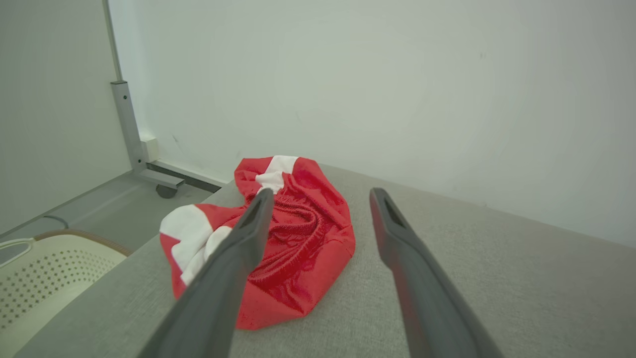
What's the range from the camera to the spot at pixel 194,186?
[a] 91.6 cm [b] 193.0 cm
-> a
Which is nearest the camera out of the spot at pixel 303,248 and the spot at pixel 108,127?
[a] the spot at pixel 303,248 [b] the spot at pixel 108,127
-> a
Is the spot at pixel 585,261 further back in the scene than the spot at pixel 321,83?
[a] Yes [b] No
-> b
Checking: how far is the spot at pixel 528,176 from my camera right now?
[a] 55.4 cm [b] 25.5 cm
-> a
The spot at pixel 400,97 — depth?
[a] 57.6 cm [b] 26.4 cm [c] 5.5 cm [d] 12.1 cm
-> a
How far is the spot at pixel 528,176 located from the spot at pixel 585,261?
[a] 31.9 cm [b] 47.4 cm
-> a
